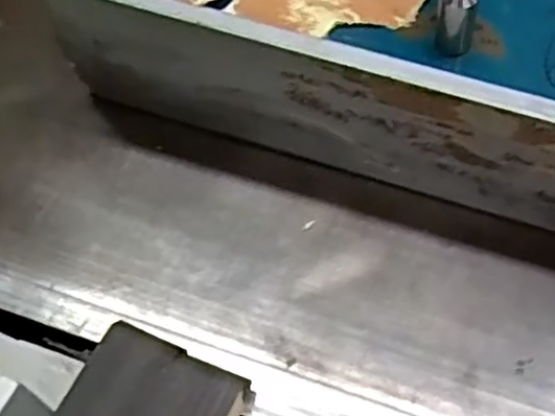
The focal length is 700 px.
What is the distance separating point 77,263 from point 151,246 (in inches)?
1.67

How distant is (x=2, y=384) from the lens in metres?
0.332

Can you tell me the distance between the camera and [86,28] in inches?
17.76

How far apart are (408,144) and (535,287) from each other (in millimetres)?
114

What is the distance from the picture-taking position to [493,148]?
0.381 metres

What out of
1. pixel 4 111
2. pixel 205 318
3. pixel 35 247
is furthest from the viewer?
pixel 4 111

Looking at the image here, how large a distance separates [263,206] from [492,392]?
18.1 cm

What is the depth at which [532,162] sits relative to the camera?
37.2 centimetres

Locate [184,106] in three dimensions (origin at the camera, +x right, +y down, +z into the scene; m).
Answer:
(-0.057, -0.065, 0.478)

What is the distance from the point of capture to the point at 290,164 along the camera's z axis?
0.462m

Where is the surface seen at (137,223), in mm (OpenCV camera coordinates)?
(-83, 10, 450)

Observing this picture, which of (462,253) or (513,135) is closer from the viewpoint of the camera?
(513,135)

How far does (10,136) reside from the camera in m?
0.500

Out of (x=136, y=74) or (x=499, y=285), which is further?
(x=136, y=74)

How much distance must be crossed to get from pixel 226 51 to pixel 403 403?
22.1 cm

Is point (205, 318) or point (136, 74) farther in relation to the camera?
point (136, 74)

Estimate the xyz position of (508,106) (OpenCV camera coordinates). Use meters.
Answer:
(0.120, -0.053, 0.354)

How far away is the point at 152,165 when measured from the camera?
469mm

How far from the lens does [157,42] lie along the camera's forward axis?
0.437 metres

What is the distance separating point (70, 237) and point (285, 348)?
0.497 feet

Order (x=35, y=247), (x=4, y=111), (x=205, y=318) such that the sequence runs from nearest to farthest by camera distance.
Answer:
(x=205, y=318) → (x=35, y=247) → (x=4, y=111)

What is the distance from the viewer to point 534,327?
1.249 feet

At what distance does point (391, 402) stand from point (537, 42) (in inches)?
9.51
